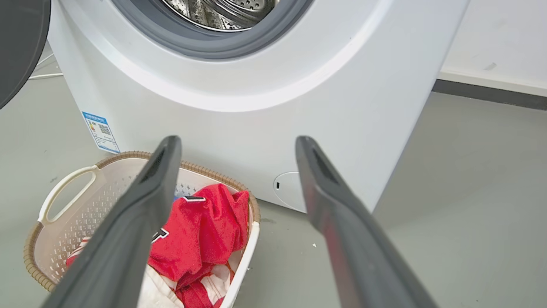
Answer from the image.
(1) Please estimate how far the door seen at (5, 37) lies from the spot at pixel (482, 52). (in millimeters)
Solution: Looks like 1086 mm.
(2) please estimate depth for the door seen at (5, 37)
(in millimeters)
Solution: The camera is 345 mm from the door seen at (5, 37).
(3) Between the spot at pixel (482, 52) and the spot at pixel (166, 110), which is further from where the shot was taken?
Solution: The spot at pixel (482, 52) is further away.
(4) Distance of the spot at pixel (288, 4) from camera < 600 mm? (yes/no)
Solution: Yes
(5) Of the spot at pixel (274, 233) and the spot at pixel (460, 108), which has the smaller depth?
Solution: Looks like the spot at pixel (274, 233).
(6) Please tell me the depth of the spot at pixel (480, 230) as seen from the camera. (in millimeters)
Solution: 614 mm or so.
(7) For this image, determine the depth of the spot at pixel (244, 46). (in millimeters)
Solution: It's 384 mm away.
